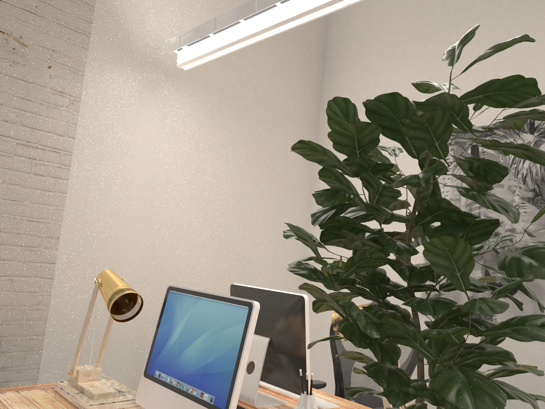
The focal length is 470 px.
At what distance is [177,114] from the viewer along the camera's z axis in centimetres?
306

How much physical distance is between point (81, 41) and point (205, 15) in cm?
94

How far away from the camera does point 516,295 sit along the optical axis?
266cm

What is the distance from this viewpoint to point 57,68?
2538mm

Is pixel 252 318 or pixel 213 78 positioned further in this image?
pixel 213 78

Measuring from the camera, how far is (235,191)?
11.1 feet

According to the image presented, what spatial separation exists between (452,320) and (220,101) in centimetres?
278

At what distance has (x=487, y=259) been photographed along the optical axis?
9.20 ft

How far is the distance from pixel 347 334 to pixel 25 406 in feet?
4.99

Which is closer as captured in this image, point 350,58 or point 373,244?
point 373,244

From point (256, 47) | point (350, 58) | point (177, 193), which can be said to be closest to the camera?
point (177, 193)

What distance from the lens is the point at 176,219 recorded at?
3047 millimetres

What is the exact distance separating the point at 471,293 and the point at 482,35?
167 centimetres

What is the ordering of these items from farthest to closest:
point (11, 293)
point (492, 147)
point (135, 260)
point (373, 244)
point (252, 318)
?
point (135, 260), point (11, 293), point (252, 318), point (373, 244), point (492, 147)

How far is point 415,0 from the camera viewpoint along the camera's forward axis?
138 inches

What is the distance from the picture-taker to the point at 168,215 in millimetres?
3006

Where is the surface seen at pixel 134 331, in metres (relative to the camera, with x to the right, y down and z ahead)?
(-0.83, 0.72, 2.84)

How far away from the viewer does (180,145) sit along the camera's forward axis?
10.1ft

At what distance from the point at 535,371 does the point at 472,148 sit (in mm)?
2468

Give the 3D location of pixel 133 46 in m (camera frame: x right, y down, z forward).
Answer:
(-0.84, -0.99, 2.84)

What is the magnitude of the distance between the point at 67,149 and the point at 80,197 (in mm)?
265

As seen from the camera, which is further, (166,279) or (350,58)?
(350,58)

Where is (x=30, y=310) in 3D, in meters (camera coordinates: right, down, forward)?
(-1.25, 0.51, 2.43)
